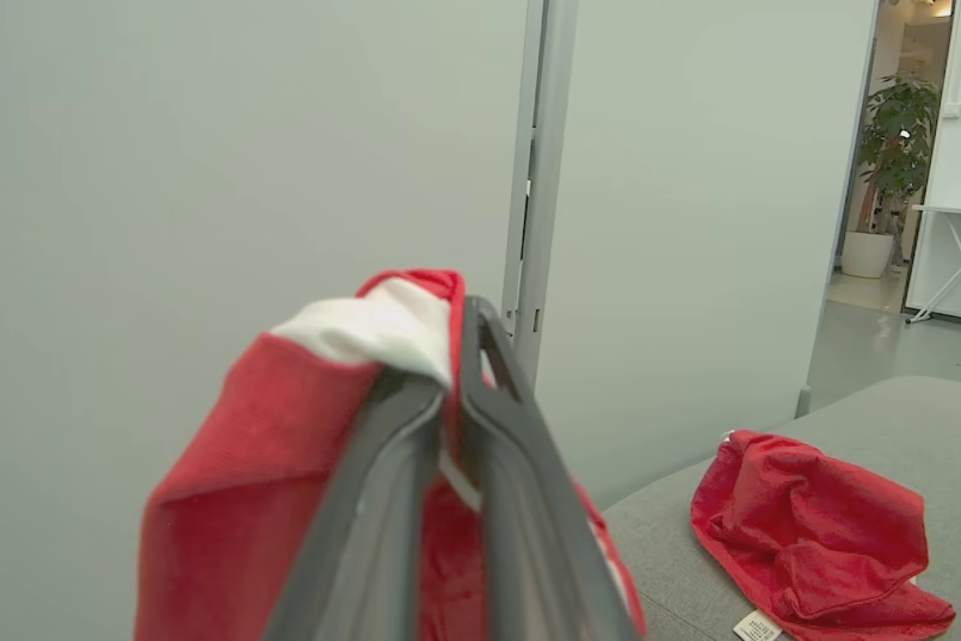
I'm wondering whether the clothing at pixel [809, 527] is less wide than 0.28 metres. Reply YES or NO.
YES
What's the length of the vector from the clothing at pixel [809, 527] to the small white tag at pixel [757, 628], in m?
Around 0.093 metres, point to point.
